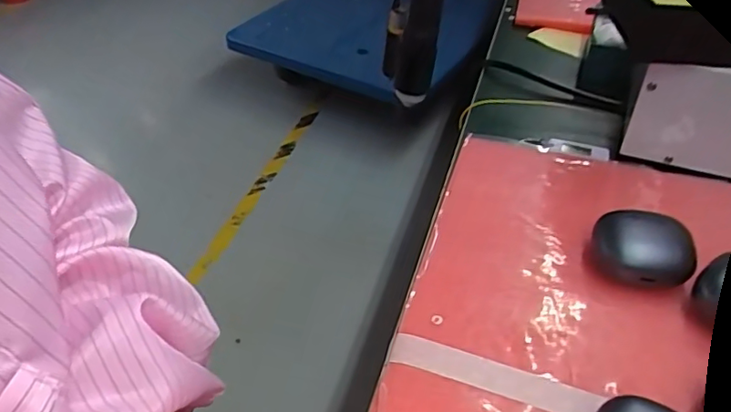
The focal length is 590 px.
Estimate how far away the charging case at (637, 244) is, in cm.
36.0
